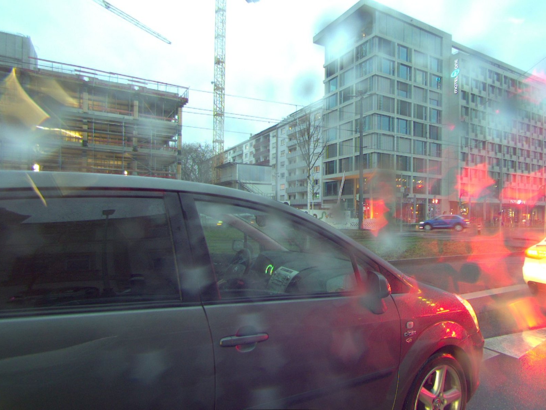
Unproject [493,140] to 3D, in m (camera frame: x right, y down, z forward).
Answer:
(45.57, -12.81, 67.95)

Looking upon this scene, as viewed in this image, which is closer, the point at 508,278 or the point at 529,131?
the point at 508,278

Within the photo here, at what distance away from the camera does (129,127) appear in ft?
149

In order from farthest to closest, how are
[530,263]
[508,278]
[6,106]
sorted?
[6,106] > [508,278] > [530,263]

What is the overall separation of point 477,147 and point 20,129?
7323 centimetres

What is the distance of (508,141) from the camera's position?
70.9 metres

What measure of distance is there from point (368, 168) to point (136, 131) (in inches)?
1415

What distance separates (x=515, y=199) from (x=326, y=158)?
43237 mm

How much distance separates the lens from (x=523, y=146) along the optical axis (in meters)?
73.5

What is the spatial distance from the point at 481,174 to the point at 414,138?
1879 centimetres

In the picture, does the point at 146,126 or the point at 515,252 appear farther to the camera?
the point at 146,126

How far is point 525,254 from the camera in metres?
5.56

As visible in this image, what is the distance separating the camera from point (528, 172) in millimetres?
74609

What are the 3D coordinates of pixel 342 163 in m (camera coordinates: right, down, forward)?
(12.88, -7.40, 61.56)

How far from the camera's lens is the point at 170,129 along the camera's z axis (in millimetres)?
46387

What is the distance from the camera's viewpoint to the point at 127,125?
135 ft

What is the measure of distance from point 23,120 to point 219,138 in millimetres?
34551

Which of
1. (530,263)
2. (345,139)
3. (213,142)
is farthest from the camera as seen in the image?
(213,142)

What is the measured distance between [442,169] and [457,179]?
3120mm

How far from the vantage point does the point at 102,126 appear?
149 feet

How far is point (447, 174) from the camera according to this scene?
63.3m

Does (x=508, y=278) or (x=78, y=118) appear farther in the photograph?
(x=78, y=118)

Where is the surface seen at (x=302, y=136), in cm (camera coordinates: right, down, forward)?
(105, -234, 1191)
